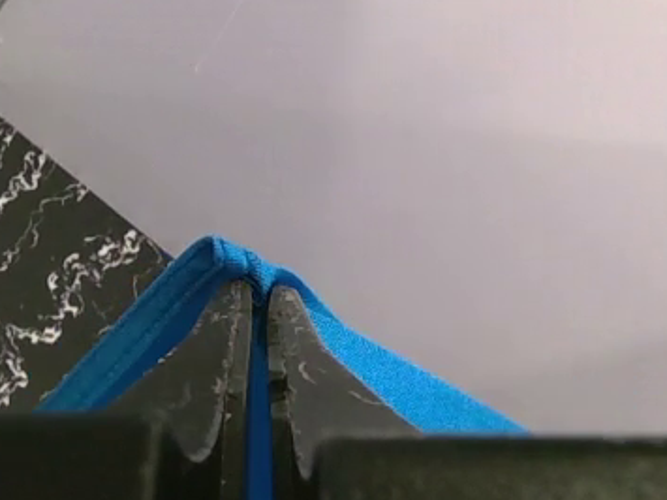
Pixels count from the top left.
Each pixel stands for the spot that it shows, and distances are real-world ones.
Question: What is the direct line distance between the spot at pixel (237, 230) and the spot at pixel (79, 168)? A rough figure will do.
Answer: 23 centimeters

Question: does the camera sit more than 40 centimeters from the spot at pixel (590, 185)
(yes/no)
Answer: Yes

Question: If I'm looking through this camera, how far away is the spot at pixel (31, 264)? A rough figure will do.
Answer: 79 centimeters

